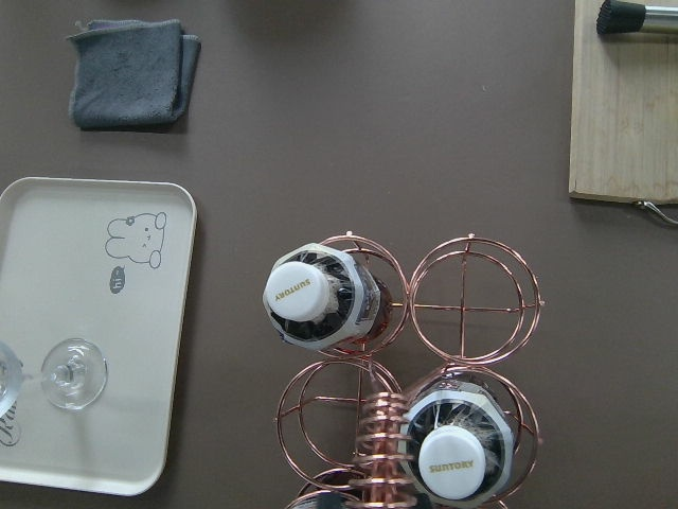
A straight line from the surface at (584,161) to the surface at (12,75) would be 637 millimetres long.
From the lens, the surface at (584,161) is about 483 millimetres away.
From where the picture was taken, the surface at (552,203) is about 488 millimetres away.
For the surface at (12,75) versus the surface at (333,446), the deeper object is the surface at (12,75).
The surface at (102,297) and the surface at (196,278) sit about 100 millimetres from each other.
